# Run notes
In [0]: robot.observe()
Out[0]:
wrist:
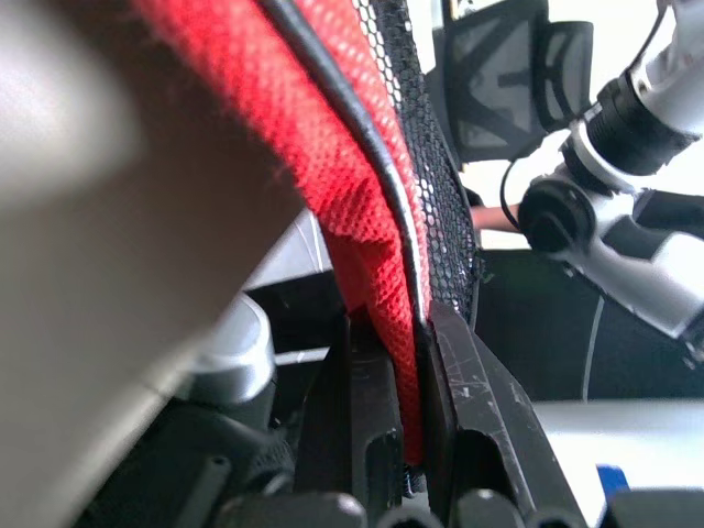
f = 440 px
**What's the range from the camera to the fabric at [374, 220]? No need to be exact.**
6 cm

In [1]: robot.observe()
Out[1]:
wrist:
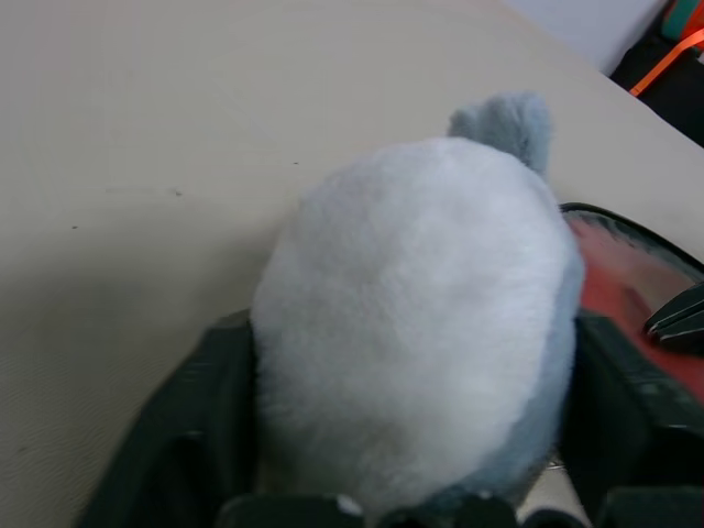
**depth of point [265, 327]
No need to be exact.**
7 cm

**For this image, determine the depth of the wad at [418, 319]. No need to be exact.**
6 cm

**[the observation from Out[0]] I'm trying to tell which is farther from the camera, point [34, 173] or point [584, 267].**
point [584, 267]

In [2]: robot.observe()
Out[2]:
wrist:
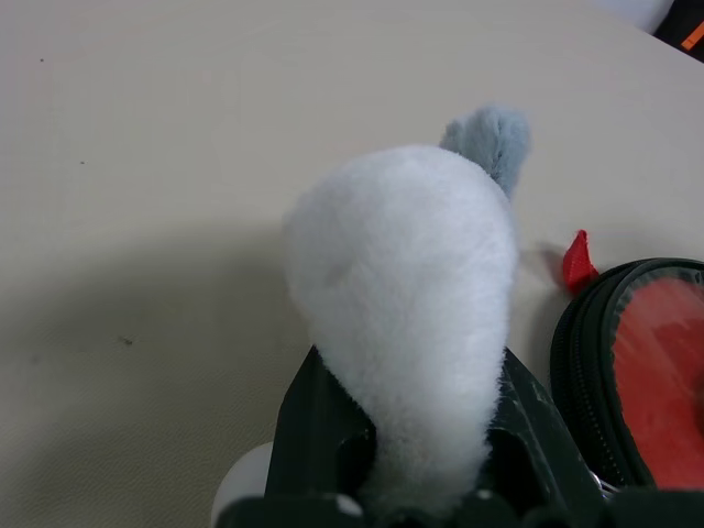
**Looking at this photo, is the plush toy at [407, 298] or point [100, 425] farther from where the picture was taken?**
point [100, 425]

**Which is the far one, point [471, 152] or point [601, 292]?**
point [601, 292]

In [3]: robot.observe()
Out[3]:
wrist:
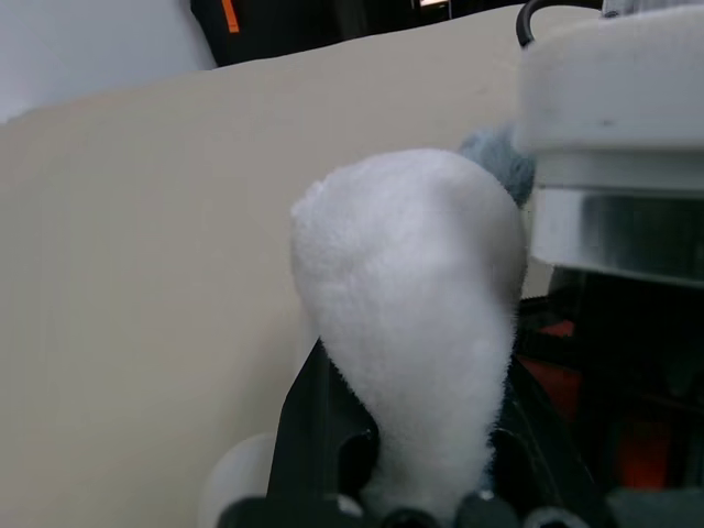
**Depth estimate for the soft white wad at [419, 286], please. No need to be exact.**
6 cm

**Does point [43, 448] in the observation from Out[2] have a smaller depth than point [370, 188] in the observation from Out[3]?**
no

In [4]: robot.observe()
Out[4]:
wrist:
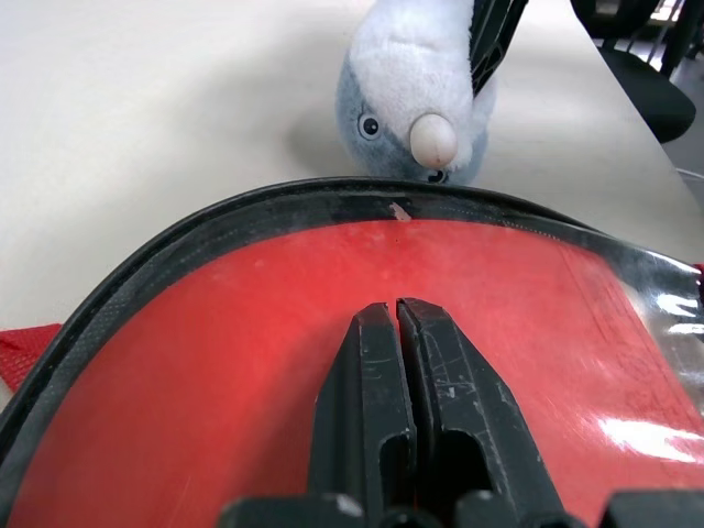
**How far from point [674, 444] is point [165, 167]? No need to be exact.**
20 cm

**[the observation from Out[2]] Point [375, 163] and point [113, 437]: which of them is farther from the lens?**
point [113, 437]

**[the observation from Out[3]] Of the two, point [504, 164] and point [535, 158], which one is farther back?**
point [504, 164]

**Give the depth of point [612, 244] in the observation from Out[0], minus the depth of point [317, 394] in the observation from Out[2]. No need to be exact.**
23 cm

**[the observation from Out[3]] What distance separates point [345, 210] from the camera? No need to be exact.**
7 cm

